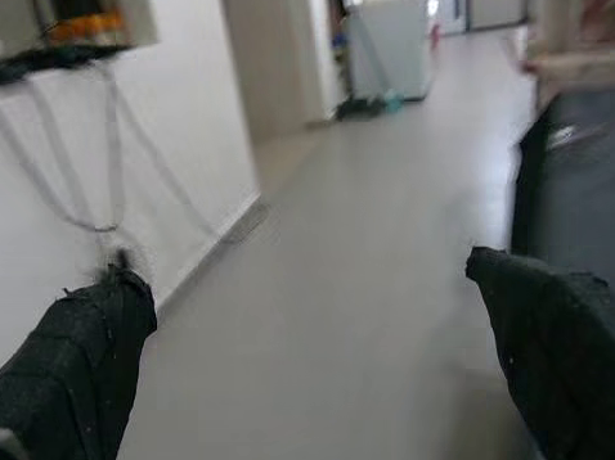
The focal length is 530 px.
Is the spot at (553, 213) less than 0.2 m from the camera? No
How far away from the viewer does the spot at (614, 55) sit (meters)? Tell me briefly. 0.949 m from the camera.
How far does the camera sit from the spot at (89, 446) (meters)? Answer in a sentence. The spot at (89, 446) sits about 0.073 m away.
